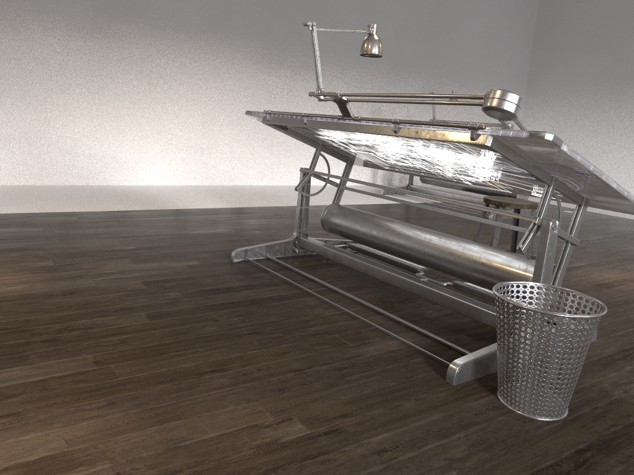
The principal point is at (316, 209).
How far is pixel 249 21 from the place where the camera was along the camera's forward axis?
6685 millimetres

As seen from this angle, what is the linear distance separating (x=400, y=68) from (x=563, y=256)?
20.7 feet

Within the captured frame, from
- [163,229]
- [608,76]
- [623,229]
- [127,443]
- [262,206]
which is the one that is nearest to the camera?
[127,443]

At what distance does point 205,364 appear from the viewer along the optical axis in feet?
6.39

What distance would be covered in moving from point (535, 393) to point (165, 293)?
171 cm

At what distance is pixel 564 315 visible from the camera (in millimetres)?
1645

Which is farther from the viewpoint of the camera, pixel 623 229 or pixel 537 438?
pixel 623 229

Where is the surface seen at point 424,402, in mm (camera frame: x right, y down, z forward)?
(354, 638, 1807)

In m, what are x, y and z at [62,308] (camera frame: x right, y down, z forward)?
(-1.09, 0.43, 2.35)

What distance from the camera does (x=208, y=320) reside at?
2.36 m

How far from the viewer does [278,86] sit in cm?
708

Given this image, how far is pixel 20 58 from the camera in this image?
17.6 feet

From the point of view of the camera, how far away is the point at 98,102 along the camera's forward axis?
5.85 m

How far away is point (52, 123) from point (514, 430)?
17.7 feet

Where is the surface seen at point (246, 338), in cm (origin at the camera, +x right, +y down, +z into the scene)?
(-28, 52, 220)

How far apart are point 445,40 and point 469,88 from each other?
3.20ft

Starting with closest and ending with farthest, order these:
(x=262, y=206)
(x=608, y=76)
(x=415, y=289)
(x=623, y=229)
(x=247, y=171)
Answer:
(x=415, y=289), (x=262, y=206), (x=623, y=229), (x=247, y=171), (x=608, y=76)

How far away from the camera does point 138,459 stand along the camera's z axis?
1.39 metres

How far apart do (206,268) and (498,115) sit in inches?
76.8

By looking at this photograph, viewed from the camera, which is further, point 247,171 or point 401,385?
point 247,171

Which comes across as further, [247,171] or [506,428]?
[247,171]

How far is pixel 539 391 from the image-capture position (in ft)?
5.70

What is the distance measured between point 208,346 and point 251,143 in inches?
201
